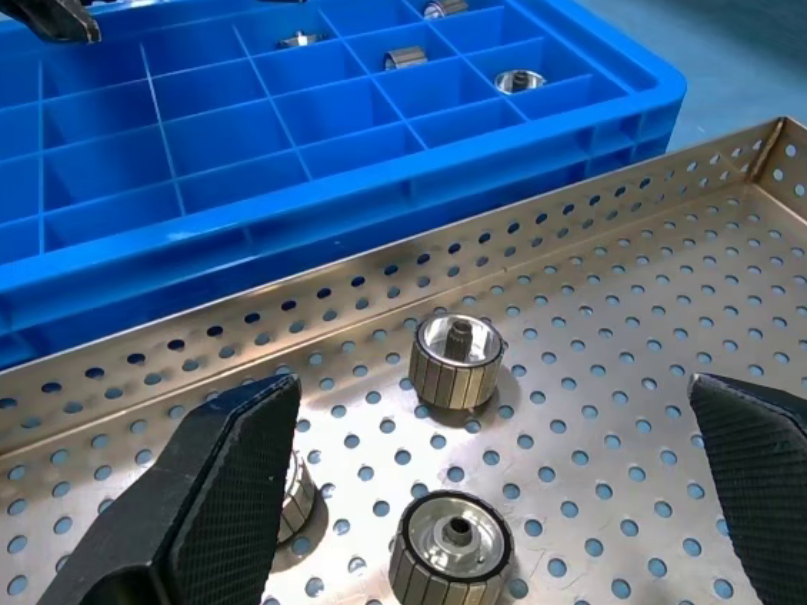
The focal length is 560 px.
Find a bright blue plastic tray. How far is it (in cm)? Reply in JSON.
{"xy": [167, 206], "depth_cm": 25.8}
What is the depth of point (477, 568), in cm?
16.1
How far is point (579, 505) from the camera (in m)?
0.199
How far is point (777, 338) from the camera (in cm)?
24.1
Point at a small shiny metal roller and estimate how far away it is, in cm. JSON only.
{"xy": [399, 59], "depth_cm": 33.0}
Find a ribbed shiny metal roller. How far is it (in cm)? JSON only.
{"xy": [450, 570], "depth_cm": 16.0}
